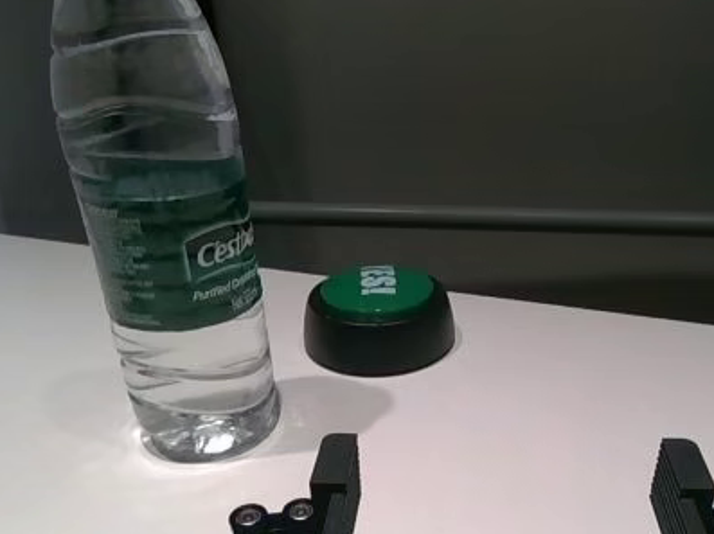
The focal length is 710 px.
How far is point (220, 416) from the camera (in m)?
0.30
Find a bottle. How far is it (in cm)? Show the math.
Position in the image: (159, 200)
Endpoints: (81, 210), (246, 173)
Size in pixels = sqrt((246 - 81)**2 + (210 - 173)**2) = 169 px
True size ~ 6.0 cm
Distance = focal length * true size / size in pixels = 710 * 6.0 / 169 = 25.2 cm
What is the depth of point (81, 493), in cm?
28.8
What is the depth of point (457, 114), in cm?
82.1
